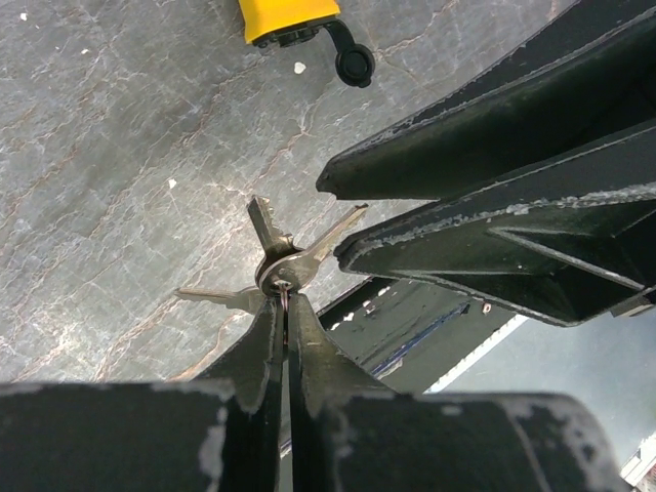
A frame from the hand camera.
Distance of the surface at 14,25 from the lens, in inches? Answer: 7.1
Estimate the camera's range to the surface at 475,114. (in inches) Answer: 4.6
depth check: the surface at 652,350 vs the surface at 81,181, which is farther Answer: surface at 652,350
Compute the depth of the surface at 115,305 in camera coordinates. (in inches) Answer: 9.2
Camera-to-surface at 23,77 range, in inches? Answer: 7.3
